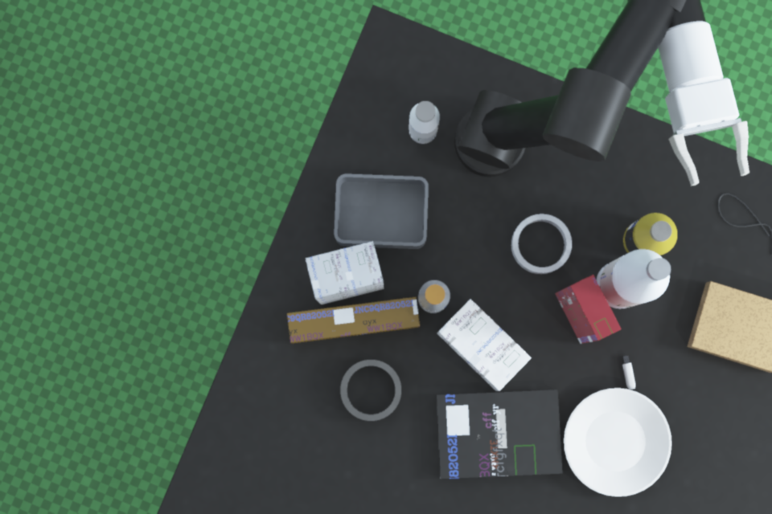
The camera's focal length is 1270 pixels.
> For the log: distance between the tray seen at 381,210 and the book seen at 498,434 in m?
Estimated: 0.40 meters.
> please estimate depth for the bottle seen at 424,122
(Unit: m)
1.91 meters.
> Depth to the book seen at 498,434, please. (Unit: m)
The book seen at 498,434 sits about 1.97 meters away.
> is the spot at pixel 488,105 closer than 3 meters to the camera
Yes.
